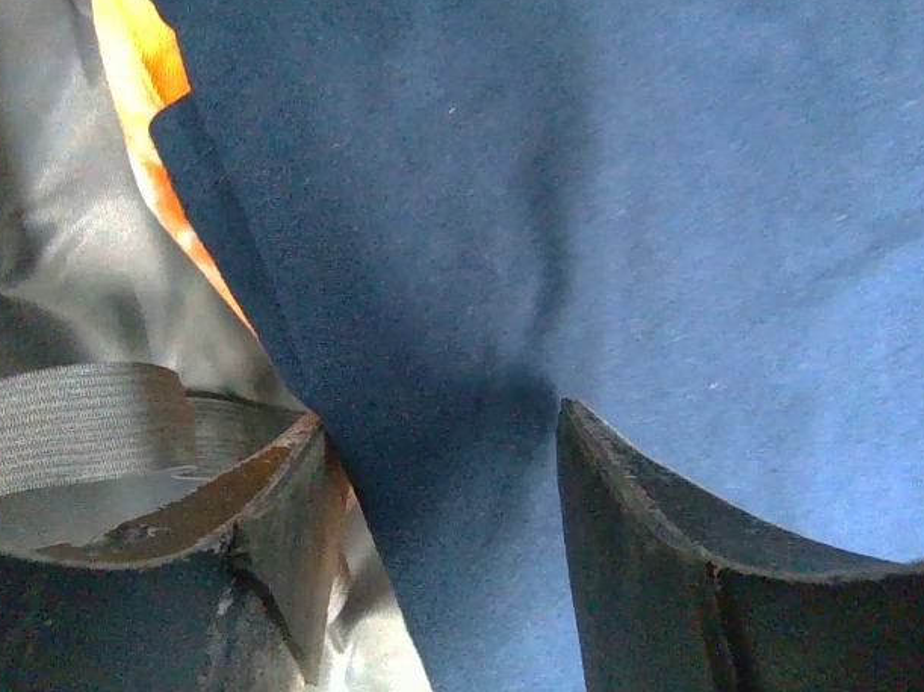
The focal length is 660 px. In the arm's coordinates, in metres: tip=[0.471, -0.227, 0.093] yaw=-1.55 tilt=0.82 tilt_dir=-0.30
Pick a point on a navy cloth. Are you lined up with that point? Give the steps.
Navy cloth: at (616, 186)
Going straight down, the gripper lands at: (453, 412)
Error right in the picture ≈ 0.038 m
Error up in the picture ≈ 0.052 m
Picture right, in the arm's axes = (cos(yaw), sin(yaw)) = (cos(-1.55), sin(-1.55)) = (0.021, -1.000)
Picture up, in the arm's axes = (-sin(yaw), cos(yaw)) = (1.000, 0.021)
Move = error right × picture right + error up × picture up = 0.038 × (0.021, -1.000) + 0.052 × (1.000, 0.021) = (0.053, -0.037) m
Target = tip + move = (0.471, -0.227) + (0.053, -0.037) = (0.524, -0.264) m
Distance to move = √(0.053² + (-0.037)²) = 0.065 m
Lined up (within 0.02 m)? 0.065 ≥ 0.02, so no
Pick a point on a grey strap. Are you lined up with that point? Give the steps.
Grey strap: at (77, 423)
Going straight down, the gripper lands at: (453, 412)
Error right in the picture ≈ -0.077 m
Error up in the picture ≈ 0.002 m
Picture right, in the arm's axes = (cos(yaw), sin(yaw)) = (cos(-1.55), sin(-1.55)) = (0.021, -1.000)
Picture up, in the arm's axes = (-sin(yaw), cos(yaw)) = (1.000, 0.021)
Move = error right × picture right + error up × picture up = -0.077 × (0.021, -1.000) + 0.002 × (1.000, 0.021) = (0.000, 0.077) m
Target = tip + move = (0.471, -0.227) + (0.000, 0.077) = (0.471, -0.150) m
Distance to move = √(0.000² + 0.077²) = 0.077 m
Lined up (within 0.02 m)? 0.077 ≥ 0.02, so no
